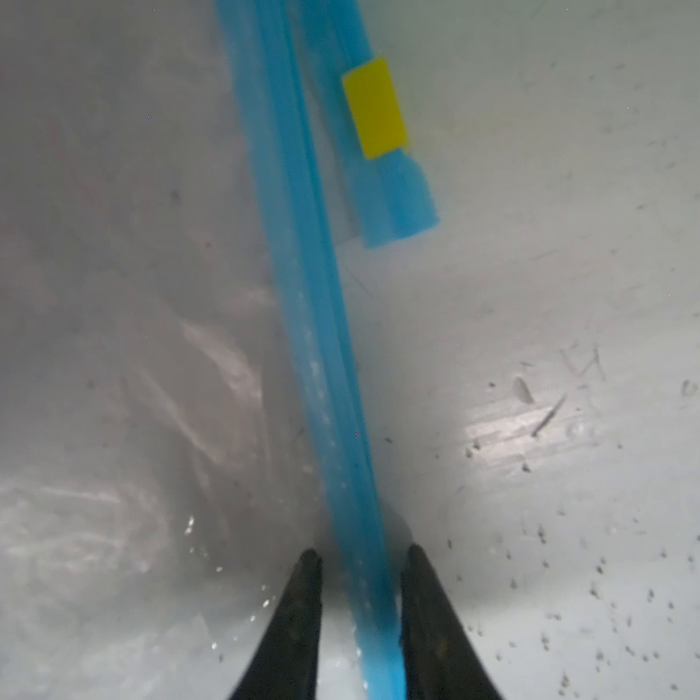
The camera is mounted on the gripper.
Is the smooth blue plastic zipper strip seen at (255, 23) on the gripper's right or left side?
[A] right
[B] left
[B] left
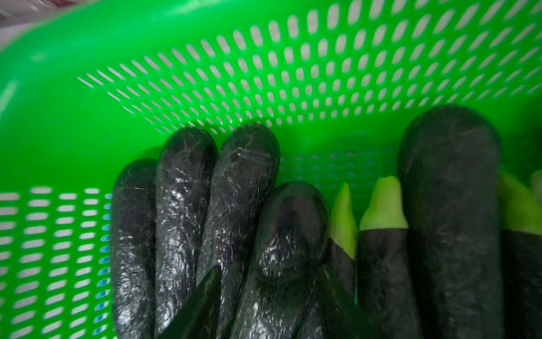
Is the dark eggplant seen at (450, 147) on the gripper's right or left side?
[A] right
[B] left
[A] right
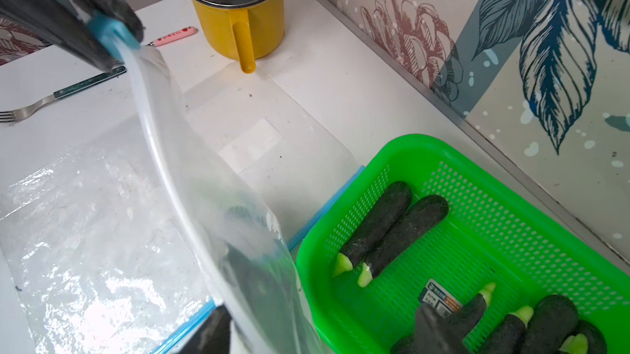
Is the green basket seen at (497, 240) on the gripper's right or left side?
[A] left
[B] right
[B] right
